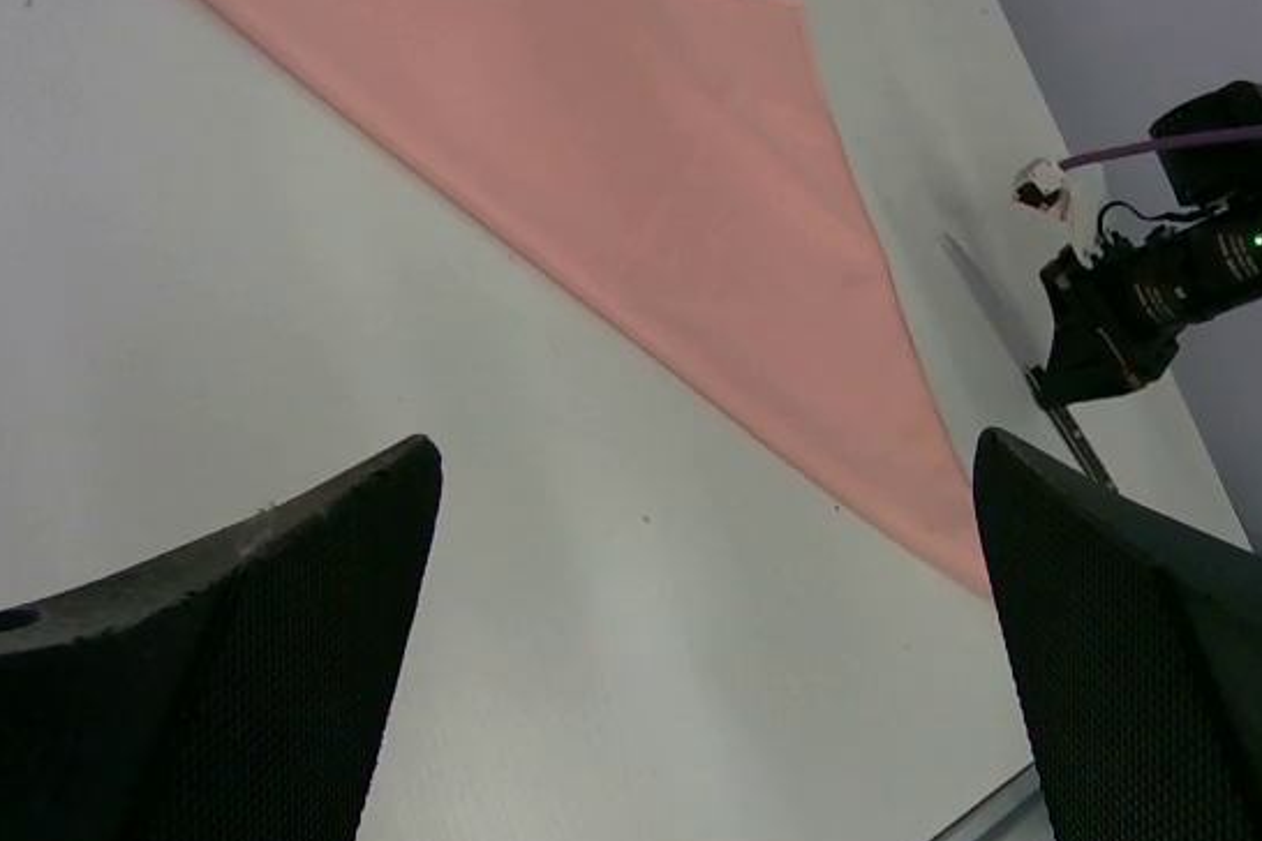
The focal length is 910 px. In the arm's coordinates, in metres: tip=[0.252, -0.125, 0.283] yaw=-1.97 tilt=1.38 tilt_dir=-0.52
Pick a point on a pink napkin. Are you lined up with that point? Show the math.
Pink napkin: pixel (629, 118)
Going straight down, the gripper lands at: (335, 642)
Gap right in the picture ≈ 0.118 m
Gap up in the picture ≈ 0.312 m
Picture right, in the arm's axes = (cos(yaw), sin(yaw)) = (cos(-1.97), sin(-1.97)) = (-0.389, -0.921)
Picture up, in the arm's axes = (-sin(yaw), cos(yaw)) = (0.921, -0.389)
Move = gap right × picture right + gap up × picture up = 0.118 × (-0.389, -0.921) + 0.312 × (0.921, -0.389) = (0.241, -0.230) m
Goal = tip + move = (0.252, -0.125) + (0.241, -0.230) = (0.493, -0.355) m
Length of the move = √(0.241² + (-0.230)²) = 0.333 m
Lined up (within 0.02 m)? 0.333 ≥ 0.02, so no
